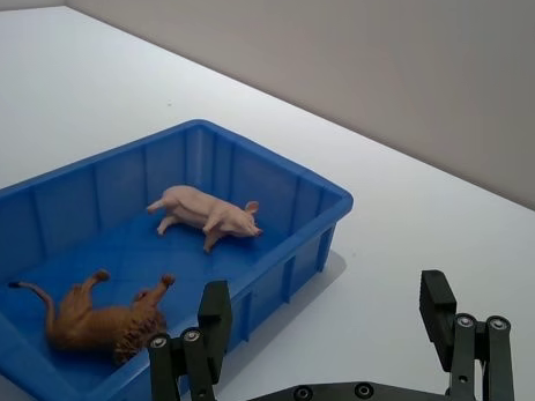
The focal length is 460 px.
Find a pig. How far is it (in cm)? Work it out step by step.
Position in the image: (207, 210)
Edge pixels: (148, 207), (260, 233)
Size in the image = √((260 − 148)² + (233 − 207)²) = 115 px
Physical size ≈ 9.7 cm
Distance from the camera = focal length × physical size ÷ size in the image = 460 × 9.7 ÷ 115 = 38.8 cm
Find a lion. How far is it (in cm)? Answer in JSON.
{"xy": [102, 322], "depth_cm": 27.9}
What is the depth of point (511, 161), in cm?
52.8
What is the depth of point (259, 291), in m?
0.30
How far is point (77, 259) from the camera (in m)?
0.35
